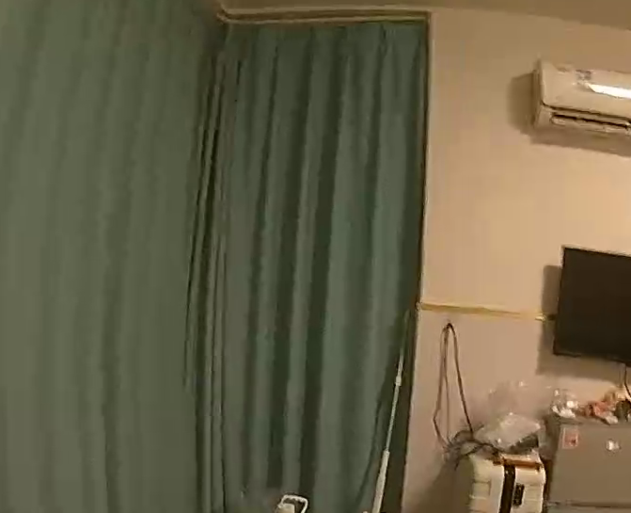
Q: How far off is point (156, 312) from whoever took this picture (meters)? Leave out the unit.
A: 2.05
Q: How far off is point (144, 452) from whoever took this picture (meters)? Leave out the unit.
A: 1.91
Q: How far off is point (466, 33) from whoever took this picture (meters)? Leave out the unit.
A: 2.40
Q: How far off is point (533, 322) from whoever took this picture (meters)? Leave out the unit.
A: 2.16
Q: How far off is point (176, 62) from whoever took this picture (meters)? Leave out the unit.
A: 2.12
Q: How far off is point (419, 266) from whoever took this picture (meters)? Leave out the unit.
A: 2.31
